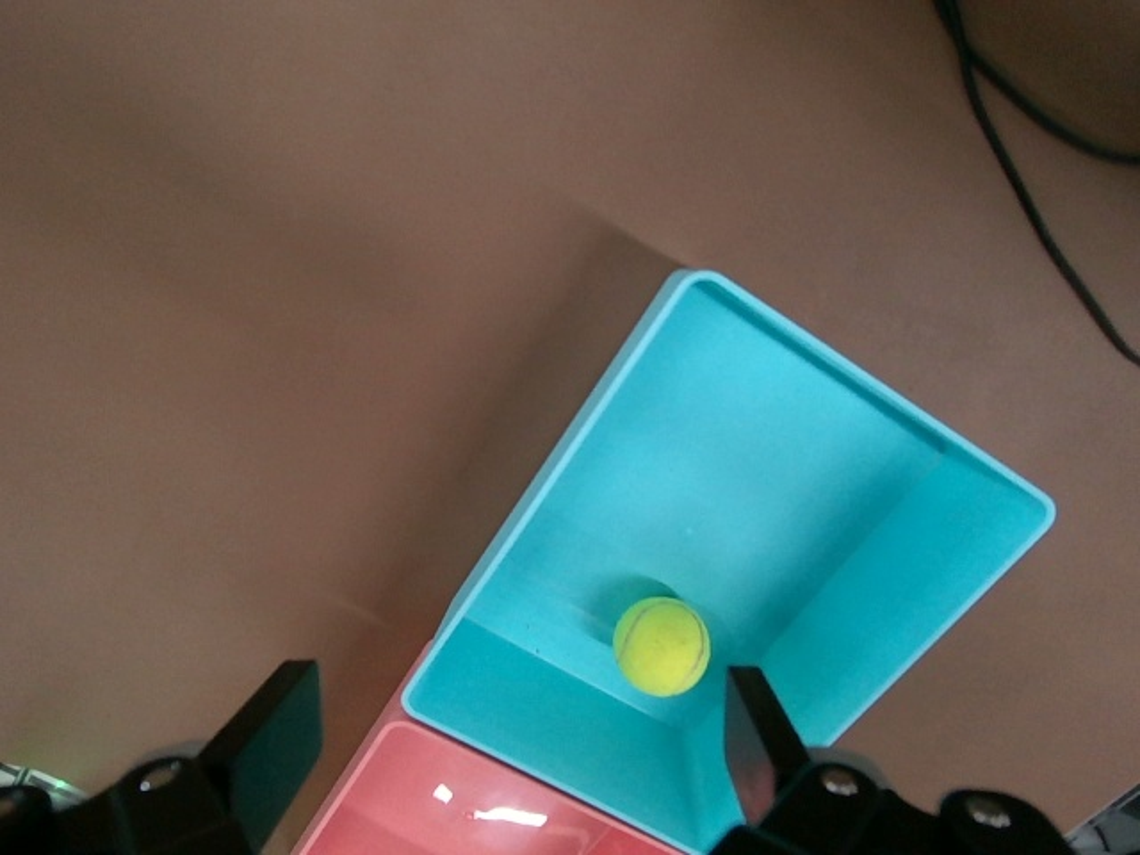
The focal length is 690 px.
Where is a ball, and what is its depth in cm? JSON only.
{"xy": [663, 643], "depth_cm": 45.1}
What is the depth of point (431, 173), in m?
0.398
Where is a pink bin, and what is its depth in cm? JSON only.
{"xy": [483, 811], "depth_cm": 58.5}
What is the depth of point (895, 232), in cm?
40.1
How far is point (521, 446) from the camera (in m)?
0.459
